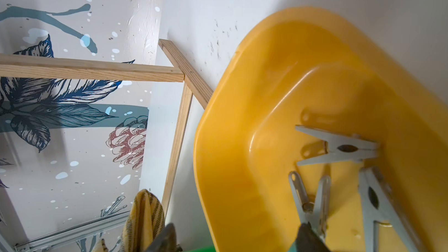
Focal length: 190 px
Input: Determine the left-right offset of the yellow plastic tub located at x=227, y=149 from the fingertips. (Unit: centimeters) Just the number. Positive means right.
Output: -0.9
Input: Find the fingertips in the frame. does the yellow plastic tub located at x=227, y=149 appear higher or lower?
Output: higher
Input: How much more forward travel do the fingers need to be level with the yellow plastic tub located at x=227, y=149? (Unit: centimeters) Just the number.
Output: 9.7
